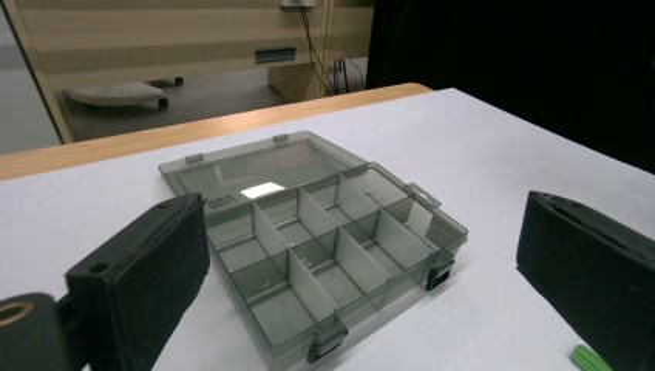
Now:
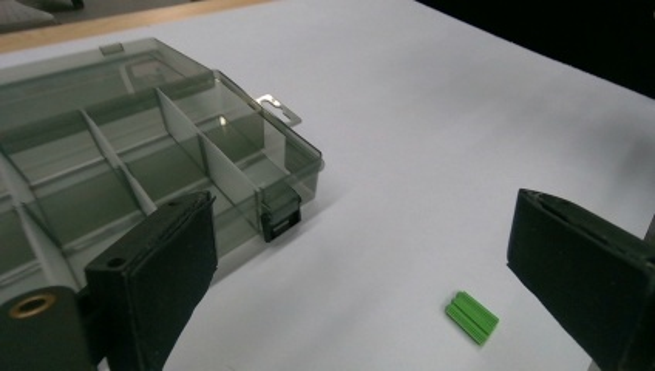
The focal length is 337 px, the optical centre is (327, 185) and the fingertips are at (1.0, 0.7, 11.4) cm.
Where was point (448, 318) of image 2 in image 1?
[575, 364]
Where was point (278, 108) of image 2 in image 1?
[422, 193]
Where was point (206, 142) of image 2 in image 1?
[384, 215]
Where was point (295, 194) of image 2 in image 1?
[452, 257]
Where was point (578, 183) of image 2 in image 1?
out of view
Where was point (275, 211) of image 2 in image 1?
[440, 268]
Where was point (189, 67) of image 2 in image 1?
[342, 155]
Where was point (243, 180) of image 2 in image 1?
[417, 244]
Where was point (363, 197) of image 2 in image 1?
[488, 265]
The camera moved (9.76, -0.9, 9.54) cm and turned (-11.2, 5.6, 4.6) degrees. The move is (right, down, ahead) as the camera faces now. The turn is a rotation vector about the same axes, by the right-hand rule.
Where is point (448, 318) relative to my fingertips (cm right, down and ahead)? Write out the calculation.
Match in image 1: (575, 364)
Lens distortion: small
With the camera's turn undone = (575, 364) rotated by (11.2, -5.6, -4.6) degrees = (522, 263)
Parallax in x = 522 - 448 = 74 px
Pixels from centre = 522 - 327 = 195 px
Depth = (focal length * move right - pixels from centre * move ahead) / parallax = (337 * 9.76 - 195 * 9.54) / 74 = (3289.12 - 1860.3) / 74 = 1428.82 / 74 = 19.3 cm
Right of the camera = (x - centre x) * depth / focal length = (448 - 327) * 19.3 / 337 = 6.9 cm
Down from the camera = (y - centre y) * depth / focal length = (318 - 185) * 19.3 / 337 = 7.6 cm
Offset = (right, down, depth) - fingertips = (6.9, 7.6, 19.3) - (1.0, 0.7, 11.4) = (5.9, 6.9, 7.9) cm
Is that point where the fingertips would close? no
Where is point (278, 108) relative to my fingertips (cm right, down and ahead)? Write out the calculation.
Match in image 1: (422, 193)
Lens distortion: small
With the camera's turn undone = (422, 193) rotated by (11.2, -5.6, -4.6) degrees = (386, 121)
Parallax in x = 386 - 278 = 108 px
Pixels from centre = 386 - 327 = 59 px
Depth = (focal length * move right - pixels from centre * move ahead) / parallax = (337 * 9.76 - 59 * 9.54) / 108 = (3289.12 - 562.86) / 108 = 2726.26 / 108 = 25.2 cm
Right of the camera = (x - centre x) * depth / focal length = (278 - 327) * 25.2 / 337 = -3.7 cm
Down from the camera = (y - centre y) * depth / focal length = (108 - 185) * 25.2 / 337 = -5.8 cm
Offset = (right, down, depth) - fingertips = (-3.7, -5.8, 25.2) - (1.0, 0.7, 11.4) = (-4.7, -6.5, 13.8) cm
Is that point where the fingertips would close? no
